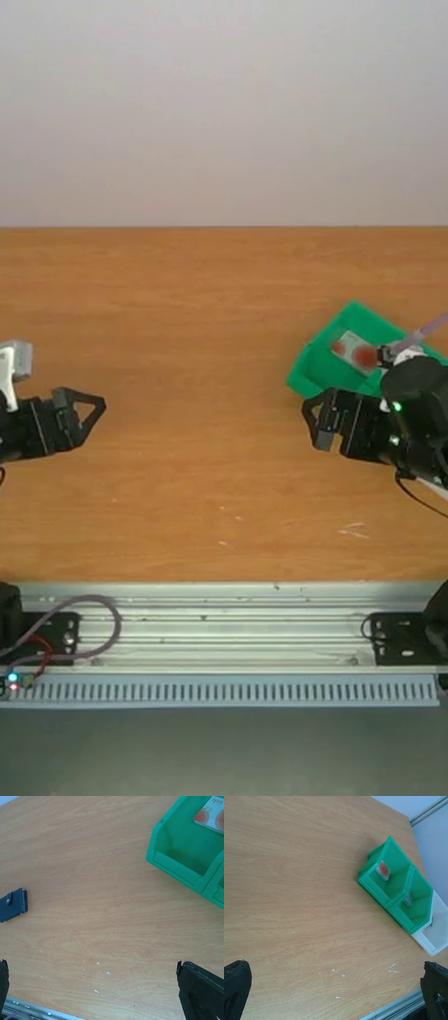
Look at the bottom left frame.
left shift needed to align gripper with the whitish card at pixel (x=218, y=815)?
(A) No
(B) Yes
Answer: (A)
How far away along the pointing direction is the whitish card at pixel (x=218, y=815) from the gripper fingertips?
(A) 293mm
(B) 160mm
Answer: (A)
